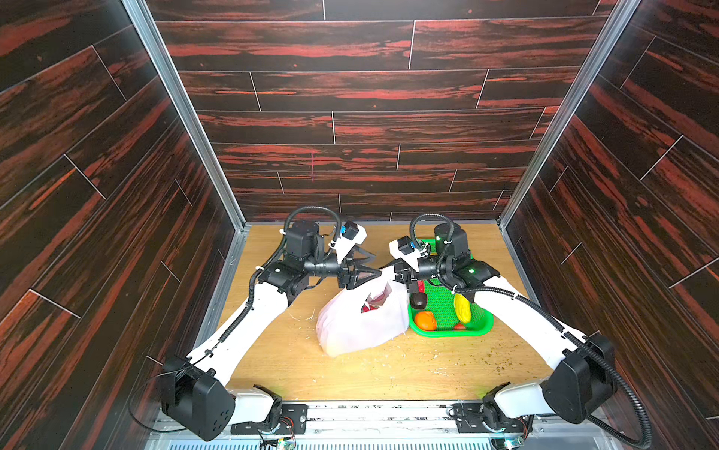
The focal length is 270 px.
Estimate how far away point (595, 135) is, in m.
0.769
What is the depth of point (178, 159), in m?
0.854
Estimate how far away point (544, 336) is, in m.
0.453
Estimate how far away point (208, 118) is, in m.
0.885
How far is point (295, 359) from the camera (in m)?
0.858
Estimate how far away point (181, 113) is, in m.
0.854
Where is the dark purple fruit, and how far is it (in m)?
(418, 300), 0.925 m
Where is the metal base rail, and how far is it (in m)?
(330, 427), 0.740 m
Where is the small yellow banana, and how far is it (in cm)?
(463, 313), 89.7 cm
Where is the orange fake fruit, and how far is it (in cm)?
(425, 320), 86.7 cm
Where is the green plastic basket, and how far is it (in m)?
(446, 313), 0.940 m
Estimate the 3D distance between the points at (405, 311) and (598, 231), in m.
0.574
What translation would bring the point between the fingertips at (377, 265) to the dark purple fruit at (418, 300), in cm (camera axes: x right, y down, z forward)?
15.5, 13.4, 25.3
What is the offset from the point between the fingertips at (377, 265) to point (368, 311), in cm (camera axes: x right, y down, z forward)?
-2.2, 11.4, 1.1
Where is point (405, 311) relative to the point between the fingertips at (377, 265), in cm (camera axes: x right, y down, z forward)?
8.2, 12.9, 7.7
